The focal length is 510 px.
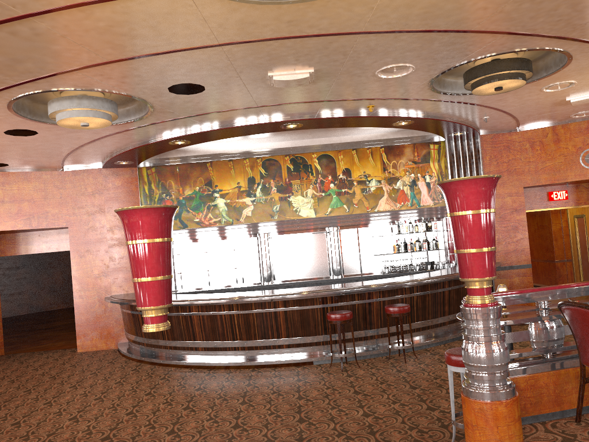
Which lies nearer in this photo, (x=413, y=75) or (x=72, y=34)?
(x=72, y=34)

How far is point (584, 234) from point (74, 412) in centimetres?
1033

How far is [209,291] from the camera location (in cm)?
1003

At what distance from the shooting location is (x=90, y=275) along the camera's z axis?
998 centimetres

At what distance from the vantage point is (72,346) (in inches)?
432

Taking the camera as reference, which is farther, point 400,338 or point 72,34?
point 400,338

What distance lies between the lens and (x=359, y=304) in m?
7.42

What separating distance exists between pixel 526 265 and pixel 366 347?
4.44 m

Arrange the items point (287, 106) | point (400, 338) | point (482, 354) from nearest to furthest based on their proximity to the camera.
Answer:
point (482, 354) → point (287, 106) → point (400, 338)

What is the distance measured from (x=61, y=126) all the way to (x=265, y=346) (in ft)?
13.2

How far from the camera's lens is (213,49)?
4789 mm

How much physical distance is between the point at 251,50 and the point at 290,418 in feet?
11.9

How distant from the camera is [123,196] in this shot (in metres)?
10.2

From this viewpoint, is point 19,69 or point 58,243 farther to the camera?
point 58,243

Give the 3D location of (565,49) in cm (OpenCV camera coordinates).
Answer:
(300, -198, 566)

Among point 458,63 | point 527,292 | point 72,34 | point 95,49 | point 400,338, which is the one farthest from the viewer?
point 400,338

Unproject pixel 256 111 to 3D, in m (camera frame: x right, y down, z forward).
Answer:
(-0.52, -1.62, 7.09)

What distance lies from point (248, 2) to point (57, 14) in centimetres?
144

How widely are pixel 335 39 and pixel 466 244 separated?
265 cm

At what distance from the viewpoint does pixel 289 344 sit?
7.39 m

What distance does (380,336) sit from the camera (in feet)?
24.7

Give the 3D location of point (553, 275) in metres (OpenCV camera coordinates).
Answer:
(6.45, 1.19, 12.73)

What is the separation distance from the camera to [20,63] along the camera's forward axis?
4.71m
